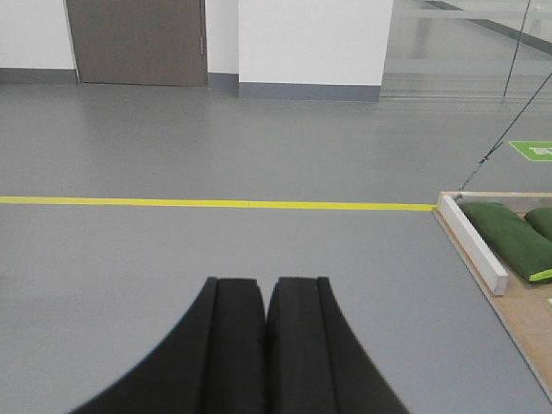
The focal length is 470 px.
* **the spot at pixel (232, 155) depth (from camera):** 2.33 m.
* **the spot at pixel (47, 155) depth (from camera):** 2.27 m.
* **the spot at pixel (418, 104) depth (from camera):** 3.07 m.
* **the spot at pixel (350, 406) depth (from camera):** 0.09 m.
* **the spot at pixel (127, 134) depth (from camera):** 2.53 m.
